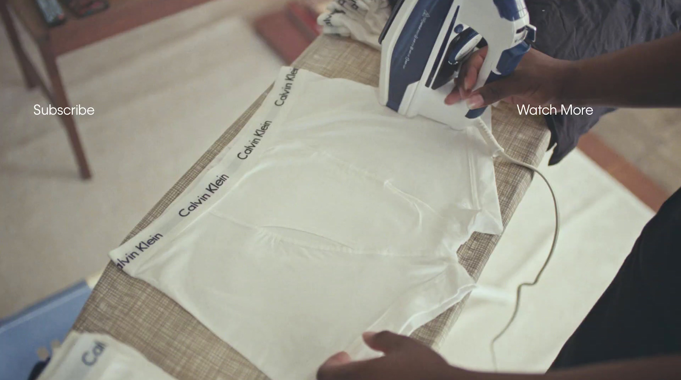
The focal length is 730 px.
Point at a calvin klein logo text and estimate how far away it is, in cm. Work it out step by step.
Location: (204, 195)
Opposite edges: (180, 216), (227, 175)
Size in pixels = sqrt((227 - 180)^2 + (216 - 175)^2) = 62 px
Physical size: about 8.4 cm
Depth = focal length * physical size / size in pixels = 730 * 8.4 / 62 = 98.9 cm
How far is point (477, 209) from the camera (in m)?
1.00
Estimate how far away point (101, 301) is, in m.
0.92
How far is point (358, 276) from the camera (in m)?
0.93
